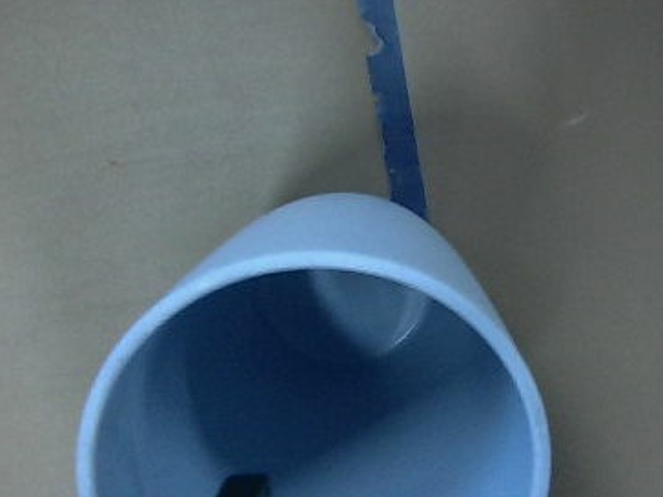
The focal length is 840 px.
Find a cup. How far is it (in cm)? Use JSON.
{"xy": [343, 365], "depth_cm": 24.6}
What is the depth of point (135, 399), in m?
0.160
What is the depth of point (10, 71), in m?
0.225
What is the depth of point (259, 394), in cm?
21.8
